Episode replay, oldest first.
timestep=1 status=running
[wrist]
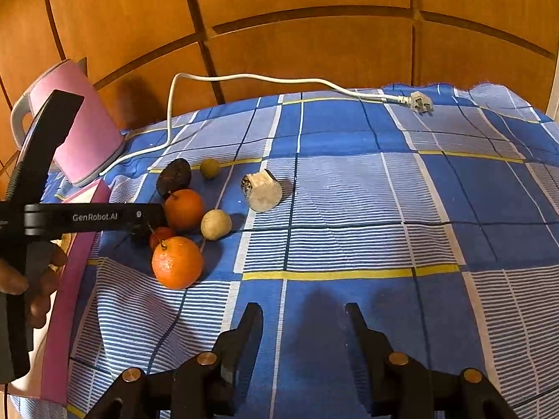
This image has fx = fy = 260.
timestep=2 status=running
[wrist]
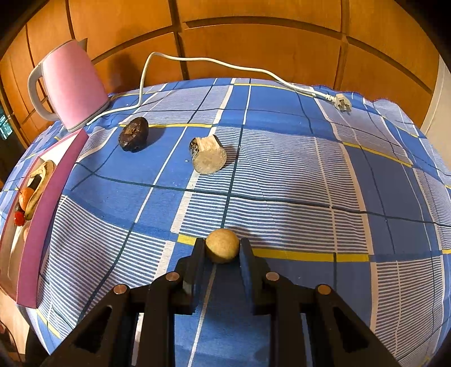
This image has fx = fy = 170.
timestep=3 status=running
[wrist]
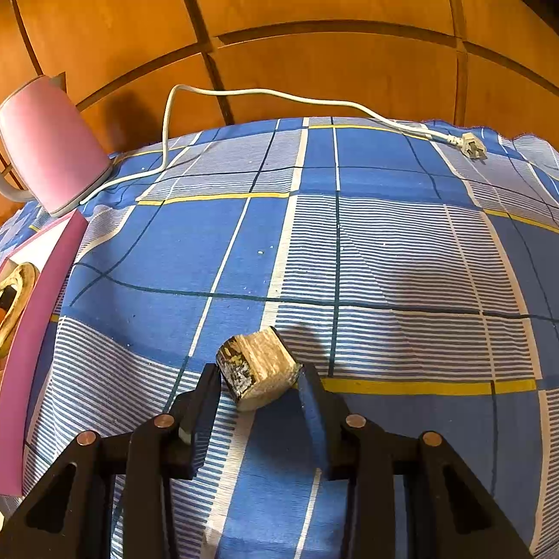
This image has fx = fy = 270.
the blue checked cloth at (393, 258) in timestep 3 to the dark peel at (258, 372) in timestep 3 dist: 11 cm
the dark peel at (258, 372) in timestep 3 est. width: 3 cm
